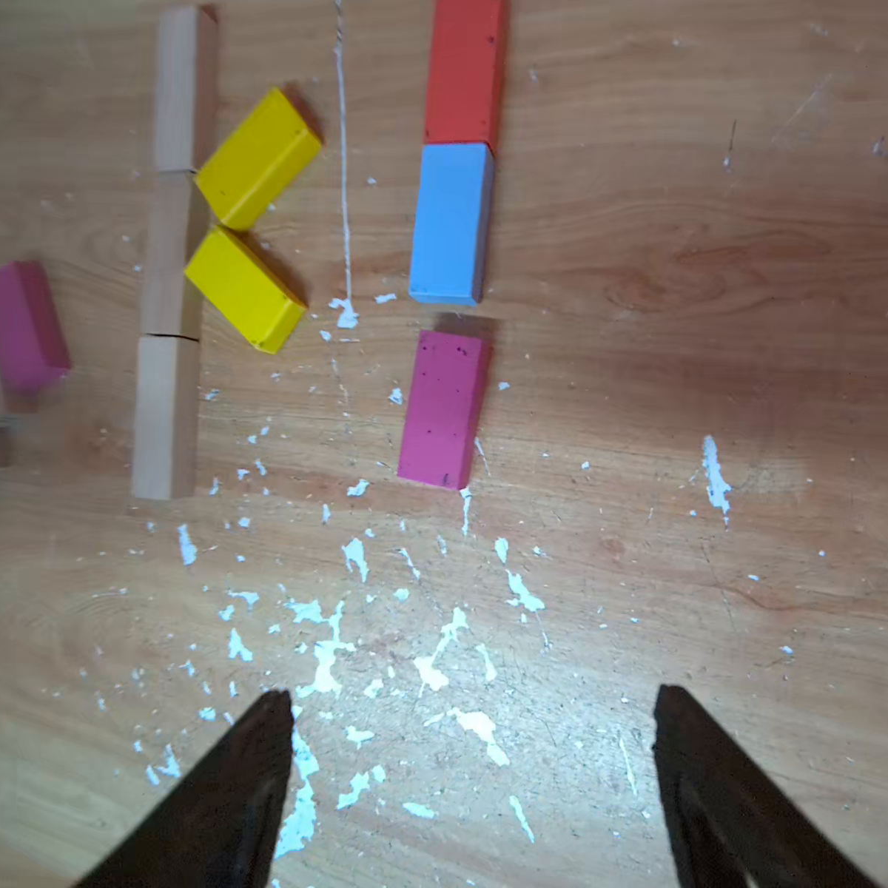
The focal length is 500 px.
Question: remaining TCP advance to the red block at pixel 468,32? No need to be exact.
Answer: Looks like 20 cm.

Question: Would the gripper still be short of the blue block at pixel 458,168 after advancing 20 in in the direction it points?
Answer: No.

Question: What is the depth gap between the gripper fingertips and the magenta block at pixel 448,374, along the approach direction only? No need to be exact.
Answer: About 14 cm.

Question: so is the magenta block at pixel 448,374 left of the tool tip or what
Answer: Yes.

